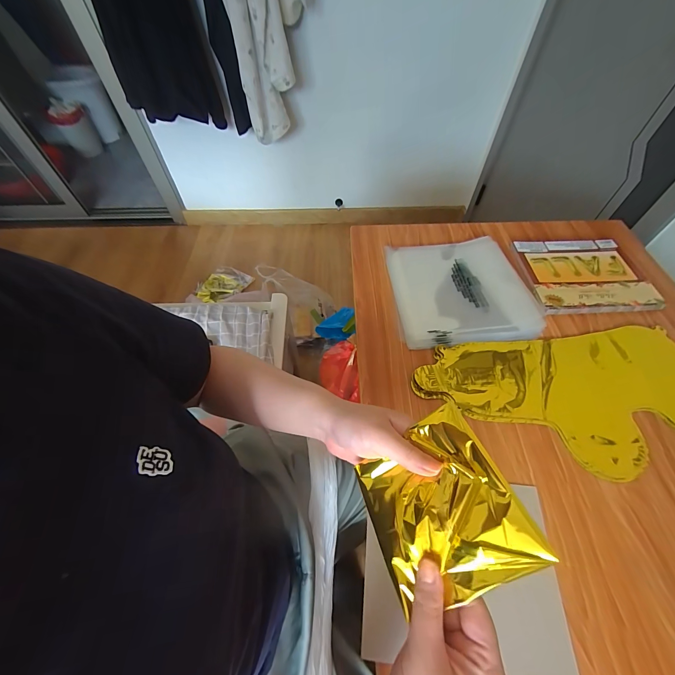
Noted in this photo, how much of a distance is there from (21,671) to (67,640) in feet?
0.060

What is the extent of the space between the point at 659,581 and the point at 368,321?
1.391ft

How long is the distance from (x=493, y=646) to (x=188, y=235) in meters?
2.088

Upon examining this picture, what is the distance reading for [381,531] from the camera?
0.261m

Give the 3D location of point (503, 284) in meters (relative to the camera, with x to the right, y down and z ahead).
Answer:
(0.268, -0.084, 0.494)

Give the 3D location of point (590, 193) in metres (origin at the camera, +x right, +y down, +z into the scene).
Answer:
(0.981, -0.555, 1.196)

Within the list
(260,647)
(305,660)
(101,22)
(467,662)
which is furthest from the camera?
(101,22)

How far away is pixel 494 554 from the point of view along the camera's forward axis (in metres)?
0.217

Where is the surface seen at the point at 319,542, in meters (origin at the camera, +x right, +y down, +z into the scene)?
(-0.032, 0.352, 0.511)

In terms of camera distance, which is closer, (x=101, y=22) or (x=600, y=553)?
(x=600, y=553)

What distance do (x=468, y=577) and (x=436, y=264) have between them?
45.3cm

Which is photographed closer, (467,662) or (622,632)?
(467,662)

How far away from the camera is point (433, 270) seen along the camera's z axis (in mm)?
537

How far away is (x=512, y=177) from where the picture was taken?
4.590 ft

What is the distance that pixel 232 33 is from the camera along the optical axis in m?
1.085

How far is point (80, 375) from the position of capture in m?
0.192

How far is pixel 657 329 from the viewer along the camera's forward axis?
0.453 m

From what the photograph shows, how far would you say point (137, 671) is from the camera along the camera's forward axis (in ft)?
0.584

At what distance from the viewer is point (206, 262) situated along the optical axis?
1.873 meters

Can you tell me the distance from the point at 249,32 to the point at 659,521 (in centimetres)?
162.4

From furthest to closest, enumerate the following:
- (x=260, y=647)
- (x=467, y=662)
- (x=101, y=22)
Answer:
1. (x=101, y=22)
2. (x=260, y=647)
3. (x=467, y=662)

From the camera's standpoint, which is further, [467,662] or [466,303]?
[466,303]

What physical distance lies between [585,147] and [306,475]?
1.503m
